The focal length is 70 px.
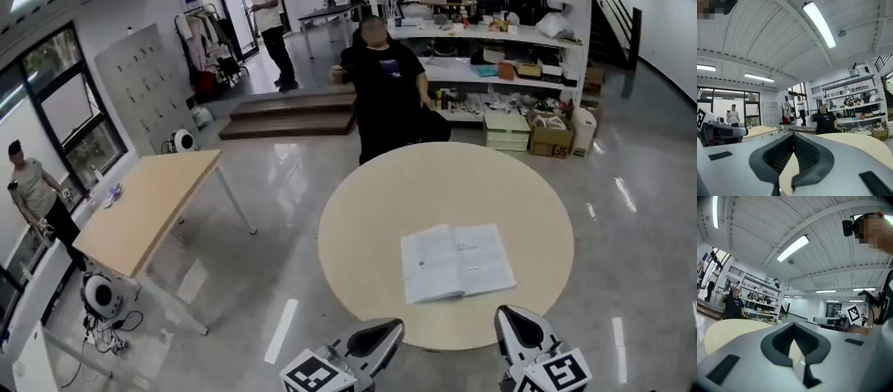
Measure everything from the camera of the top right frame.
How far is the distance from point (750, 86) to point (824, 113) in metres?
3.85

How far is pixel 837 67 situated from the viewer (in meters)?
2.54

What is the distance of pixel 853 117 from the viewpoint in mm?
1846

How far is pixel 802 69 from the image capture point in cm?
300.2

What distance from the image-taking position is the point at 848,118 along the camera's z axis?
2077 millimetres

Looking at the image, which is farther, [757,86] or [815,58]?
[757,86]

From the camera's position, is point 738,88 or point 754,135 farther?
point 738,88

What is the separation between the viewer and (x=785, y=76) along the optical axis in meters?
3.15

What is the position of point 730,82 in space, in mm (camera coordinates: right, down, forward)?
(-3181, -782, 2702)

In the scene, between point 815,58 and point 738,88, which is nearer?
point 815,58

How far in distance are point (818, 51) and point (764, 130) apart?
2.81m

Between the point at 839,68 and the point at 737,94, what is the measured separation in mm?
5205

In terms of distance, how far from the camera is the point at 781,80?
374.4 cm

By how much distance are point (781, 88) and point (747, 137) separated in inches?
152.73

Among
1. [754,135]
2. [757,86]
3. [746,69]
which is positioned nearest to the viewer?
[754,135]

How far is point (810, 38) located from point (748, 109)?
14.253ft

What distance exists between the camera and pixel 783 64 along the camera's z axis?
2450 millimetres

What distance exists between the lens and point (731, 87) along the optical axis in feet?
9.55

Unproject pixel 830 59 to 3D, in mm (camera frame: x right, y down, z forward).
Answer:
(1401, -1513, 2363)

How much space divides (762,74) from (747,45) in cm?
158.3

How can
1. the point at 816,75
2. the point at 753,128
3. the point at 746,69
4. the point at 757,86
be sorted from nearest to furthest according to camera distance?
the point at 753,128 < the point at 746,69 < the point at 816,75 < the point at 757,86

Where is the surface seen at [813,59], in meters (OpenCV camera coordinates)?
(0.678, -1.417, 2.365)

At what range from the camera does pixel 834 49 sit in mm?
1837
